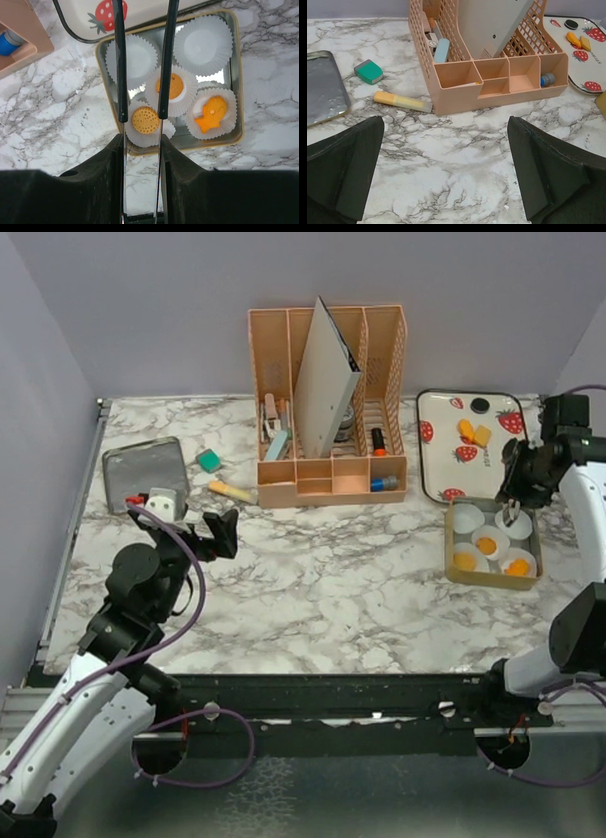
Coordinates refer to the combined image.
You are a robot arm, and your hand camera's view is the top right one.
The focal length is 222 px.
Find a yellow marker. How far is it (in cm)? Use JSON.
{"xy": [402, 101], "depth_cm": 44.5}
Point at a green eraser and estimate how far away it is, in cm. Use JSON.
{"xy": [368, 72], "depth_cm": 47.3}
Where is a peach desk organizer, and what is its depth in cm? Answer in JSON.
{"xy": [498, 77], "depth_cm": 51.0}
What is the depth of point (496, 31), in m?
0.46
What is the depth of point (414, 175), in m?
0.38
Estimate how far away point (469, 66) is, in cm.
45.5
